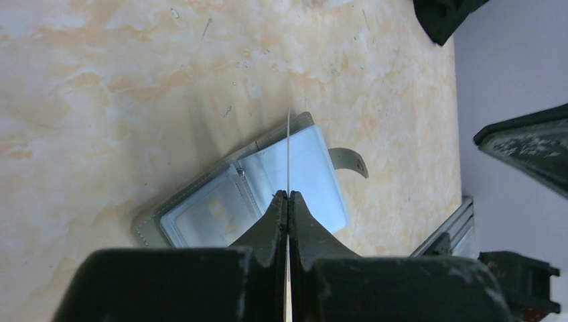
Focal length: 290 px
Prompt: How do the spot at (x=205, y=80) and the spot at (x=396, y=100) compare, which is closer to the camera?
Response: spot at (x=205, y=80)

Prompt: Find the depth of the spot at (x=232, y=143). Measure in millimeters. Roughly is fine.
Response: 211

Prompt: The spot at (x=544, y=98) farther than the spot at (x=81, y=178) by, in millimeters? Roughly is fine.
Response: 425

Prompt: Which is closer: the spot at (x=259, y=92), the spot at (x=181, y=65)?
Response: spot at (x=181, y=65)

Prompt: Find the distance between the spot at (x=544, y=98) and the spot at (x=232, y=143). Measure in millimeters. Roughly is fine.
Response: 666

